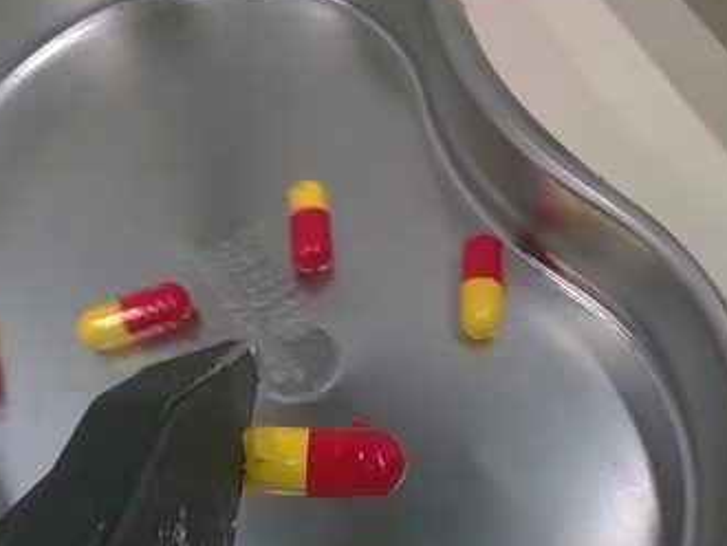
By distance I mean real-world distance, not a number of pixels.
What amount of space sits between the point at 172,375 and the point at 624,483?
73mm

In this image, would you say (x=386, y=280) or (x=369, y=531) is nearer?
(x=369, y=531)

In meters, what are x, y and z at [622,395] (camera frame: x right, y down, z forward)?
(0.041, 0.019, 0.133)

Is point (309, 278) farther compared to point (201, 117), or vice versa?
point (201, 117)

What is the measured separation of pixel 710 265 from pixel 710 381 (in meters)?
0.032

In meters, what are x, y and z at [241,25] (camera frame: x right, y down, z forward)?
(-0.025, -0.051, 0.184)

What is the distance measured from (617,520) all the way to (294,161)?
8.8cm

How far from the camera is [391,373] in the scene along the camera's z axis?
0.143 metres

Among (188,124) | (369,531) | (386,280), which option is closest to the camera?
(369,531)

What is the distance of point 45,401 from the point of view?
0.148m

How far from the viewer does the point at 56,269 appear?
0.530ft

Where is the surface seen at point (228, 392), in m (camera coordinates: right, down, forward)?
(-0.014, 0.013, 0.095)

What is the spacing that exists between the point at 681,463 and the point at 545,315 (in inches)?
1.29

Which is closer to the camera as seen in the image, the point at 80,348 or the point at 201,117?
the point at 80,348

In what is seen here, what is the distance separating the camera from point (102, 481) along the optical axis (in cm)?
6.8

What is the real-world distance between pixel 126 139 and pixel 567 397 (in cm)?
9.8

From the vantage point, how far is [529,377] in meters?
0.138

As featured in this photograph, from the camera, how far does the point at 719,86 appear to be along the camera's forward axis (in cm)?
16.8

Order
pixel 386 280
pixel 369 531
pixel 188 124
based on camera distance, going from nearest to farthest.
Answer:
pixel 369 531, pixel 386 280, pixel 188 124

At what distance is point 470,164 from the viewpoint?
0.154 meters

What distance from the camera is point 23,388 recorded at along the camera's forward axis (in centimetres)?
14.9

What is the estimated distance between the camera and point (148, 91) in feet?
0.586
